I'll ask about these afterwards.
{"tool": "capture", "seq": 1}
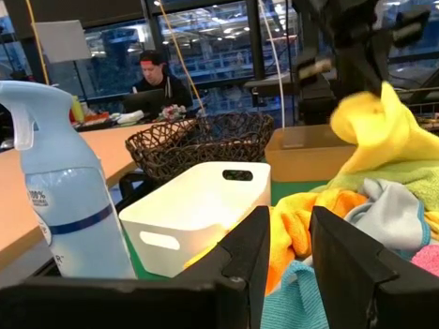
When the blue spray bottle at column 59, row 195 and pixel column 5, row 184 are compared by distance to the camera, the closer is the blue spray bottle at column 59, row 195.
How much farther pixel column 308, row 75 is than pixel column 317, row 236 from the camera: 11.7 in.
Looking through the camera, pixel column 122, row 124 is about 88.8 in away.
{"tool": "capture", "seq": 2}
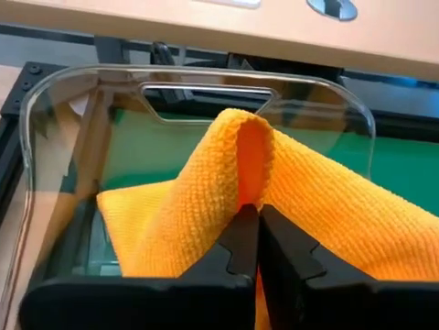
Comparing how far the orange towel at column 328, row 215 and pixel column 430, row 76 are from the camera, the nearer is the orange towel at column 328, row 215.
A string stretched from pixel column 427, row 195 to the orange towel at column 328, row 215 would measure 9.5 in.
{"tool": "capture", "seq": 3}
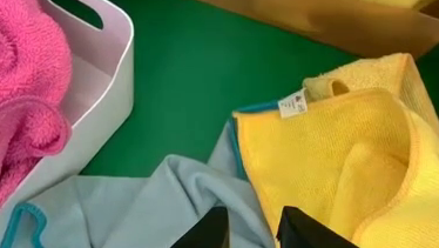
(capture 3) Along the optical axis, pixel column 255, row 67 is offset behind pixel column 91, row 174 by 2.5 in.
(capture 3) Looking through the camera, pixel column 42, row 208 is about 9.1 in away.
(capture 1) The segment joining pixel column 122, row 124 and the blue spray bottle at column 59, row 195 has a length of 82.8 in.
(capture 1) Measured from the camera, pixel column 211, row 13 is 133.5 in away.
